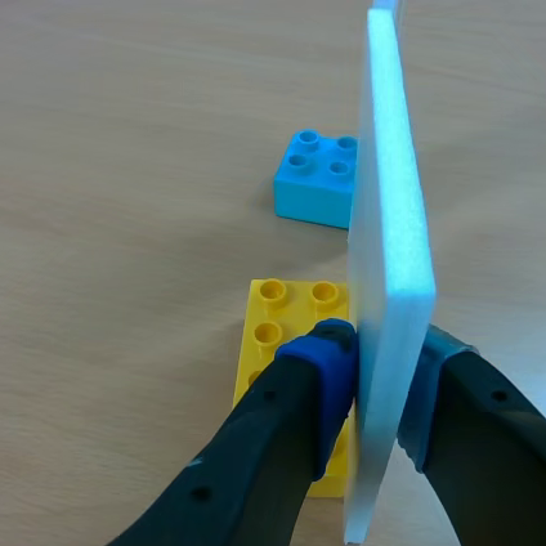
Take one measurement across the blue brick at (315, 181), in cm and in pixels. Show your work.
Actual size ≈ 3.4 cm
Opposite edges: (308, 221), (323, 137)
Size in the image = √((323 − 308)² + (221 − 137)²) = 85 px
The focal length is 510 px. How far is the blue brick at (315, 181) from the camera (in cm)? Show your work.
Depth = focal length × actual size ÷ size in the image = 510 × 3.4 ÷ 85 = 20.4 cm
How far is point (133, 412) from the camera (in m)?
0.15
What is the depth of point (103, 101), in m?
0.24
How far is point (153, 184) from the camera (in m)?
0.21
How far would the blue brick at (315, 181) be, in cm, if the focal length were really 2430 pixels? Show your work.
Depth = focal length × actual size ÷ size in the image = 2430 × 3.4 ÷ 85 = 97.2 cm
